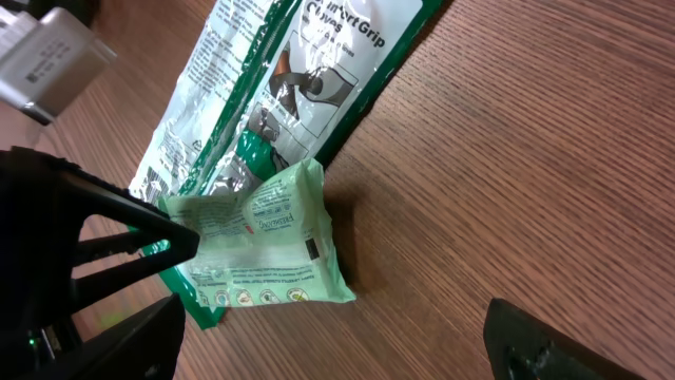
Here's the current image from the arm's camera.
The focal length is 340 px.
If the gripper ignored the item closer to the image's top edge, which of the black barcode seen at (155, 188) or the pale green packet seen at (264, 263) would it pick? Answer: the pale green packet
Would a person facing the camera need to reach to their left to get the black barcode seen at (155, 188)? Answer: no
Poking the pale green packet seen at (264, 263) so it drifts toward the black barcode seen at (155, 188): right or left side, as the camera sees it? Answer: right
